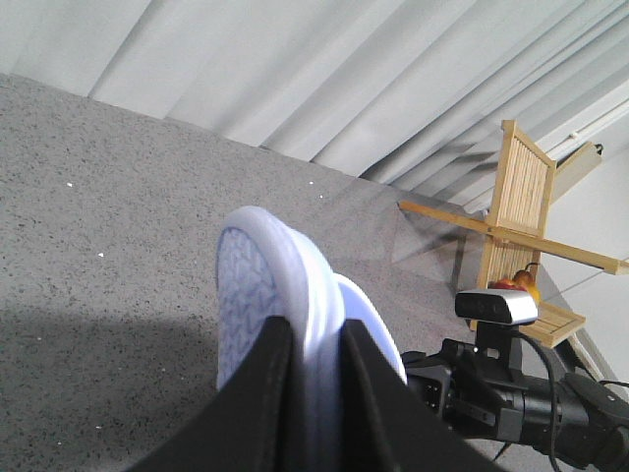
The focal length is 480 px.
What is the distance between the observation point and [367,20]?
1.891 ft

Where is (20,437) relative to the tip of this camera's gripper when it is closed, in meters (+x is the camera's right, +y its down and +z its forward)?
(-0.174, 0.097, 0.171)

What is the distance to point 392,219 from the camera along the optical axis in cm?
96.1

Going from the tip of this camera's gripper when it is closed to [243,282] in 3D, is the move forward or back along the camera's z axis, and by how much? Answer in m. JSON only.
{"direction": "forward", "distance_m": 0.021}

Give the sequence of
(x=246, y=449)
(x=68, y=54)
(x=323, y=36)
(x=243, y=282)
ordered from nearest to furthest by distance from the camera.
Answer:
(x=246, y=449) → (x=243, y=282) → (x=68, y=54) → (x=323, y=36)

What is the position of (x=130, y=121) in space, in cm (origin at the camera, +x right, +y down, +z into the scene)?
(-19.8, -10.2, 52.2)

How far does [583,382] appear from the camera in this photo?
17.22 inches

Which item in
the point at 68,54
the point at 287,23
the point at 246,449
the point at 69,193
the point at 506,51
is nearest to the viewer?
the point at 246,449

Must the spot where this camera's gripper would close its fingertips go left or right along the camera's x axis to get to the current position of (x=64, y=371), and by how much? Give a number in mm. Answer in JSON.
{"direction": "left", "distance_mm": 168}

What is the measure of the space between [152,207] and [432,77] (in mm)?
497

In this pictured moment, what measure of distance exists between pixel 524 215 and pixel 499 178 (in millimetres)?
219

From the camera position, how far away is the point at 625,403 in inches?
16.99

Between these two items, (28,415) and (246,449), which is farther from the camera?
(28,415)

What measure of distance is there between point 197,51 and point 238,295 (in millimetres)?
417

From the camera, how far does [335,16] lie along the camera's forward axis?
548mm

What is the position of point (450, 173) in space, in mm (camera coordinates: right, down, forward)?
(328, -104, 1174)

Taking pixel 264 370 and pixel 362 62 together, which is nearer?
pixel 264 370

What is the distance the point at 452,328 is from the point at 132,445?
2.183ft

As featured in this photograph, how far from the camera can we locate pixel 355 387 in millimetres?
89

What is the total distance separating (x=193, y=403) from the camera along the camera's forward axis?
1.280 feet

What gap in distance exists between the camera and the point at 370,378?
0.086m

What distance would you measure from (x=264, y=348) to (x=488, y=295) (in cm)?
33.6

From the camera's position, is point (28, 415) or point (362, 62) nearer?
point (28, 415)

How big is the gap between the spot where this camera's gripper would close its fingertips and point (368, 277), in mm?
634

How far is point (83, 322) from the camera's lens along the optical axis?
358mm

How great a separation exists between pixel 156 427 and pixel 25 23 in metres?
0.334

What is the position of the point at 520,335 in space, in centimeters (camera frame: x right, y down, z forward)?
(16.1, 9.3, 38.3)
